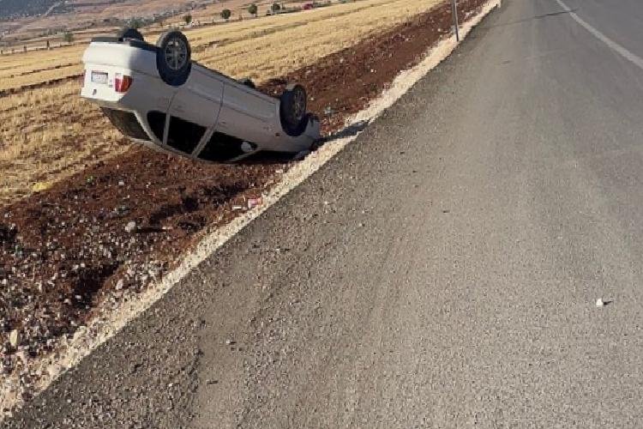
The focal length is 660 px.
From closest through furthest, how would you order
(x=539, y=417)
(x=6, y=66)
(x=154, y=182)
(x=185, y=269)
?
(x=539, y=417) < (x=185, y=269) < (x=154, y=182) < (x=6, y=66)

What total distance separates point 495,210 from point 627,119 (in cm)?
345

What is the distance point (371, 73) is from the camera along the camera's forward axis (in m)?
17.9

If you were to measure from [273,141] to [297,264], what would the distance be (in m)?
4.48

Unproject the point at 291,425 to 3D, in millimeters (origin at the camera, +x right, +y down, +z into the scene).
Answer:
(-159, 1138, 3572)

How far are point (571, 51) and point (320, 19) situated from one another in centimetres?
4785

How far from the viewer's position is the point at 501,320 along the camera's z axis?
416cm

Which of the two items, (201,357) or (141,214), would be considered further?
(141,214)

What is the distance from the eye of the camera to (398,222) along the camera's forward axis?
6055 mm

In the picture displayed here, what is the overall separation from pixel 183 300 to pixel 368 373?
191 centimetres

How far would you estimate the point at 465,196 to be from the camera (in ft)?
21.0

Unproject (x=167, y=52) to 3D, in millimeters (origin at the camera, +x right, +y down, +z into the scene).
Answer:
(-1804, -1894, 7777)

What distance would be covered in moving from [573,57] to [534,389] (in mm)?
12028

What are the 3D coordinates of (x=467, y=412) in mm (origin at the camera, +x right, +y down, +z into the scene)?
(750, 1014, 3406)

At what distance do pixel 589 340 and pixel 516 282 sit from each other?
0.82m

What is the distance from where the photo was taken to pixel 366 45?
2647 cm

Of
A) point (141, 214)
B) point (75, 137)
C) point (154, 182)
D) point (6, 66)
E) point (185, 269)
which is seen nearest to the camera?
point (185, 269)

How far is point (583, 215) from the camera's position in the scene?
18.0 ft

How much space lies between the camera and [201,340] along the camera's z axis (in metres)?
4.60

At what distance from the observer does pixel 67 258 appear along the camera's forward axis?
689 cm

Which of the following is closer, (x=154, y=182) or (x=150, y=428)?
(x=150, y=428)

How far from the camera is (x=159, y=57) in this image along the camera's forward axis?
7676mm

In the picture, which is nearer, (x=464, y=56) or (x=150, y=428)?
(x=150, y=428)
